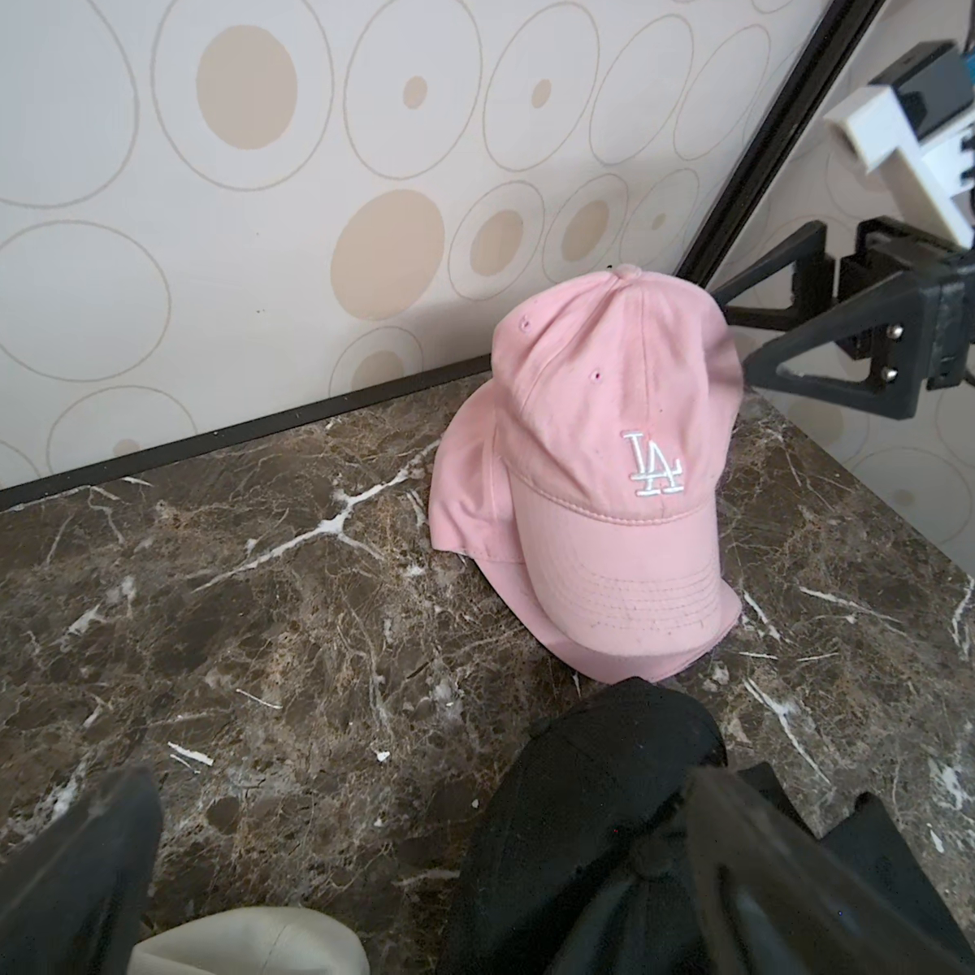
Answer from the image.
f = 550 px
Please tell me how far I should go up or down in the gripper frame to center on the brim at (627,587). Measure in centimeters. Down 11.4 centimeters.
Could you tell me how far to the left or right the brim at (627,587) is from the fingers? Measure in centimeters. Right 12.7 centimeters.
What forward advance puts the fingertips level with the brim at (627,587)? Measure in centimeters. About 20.7 centimeters.
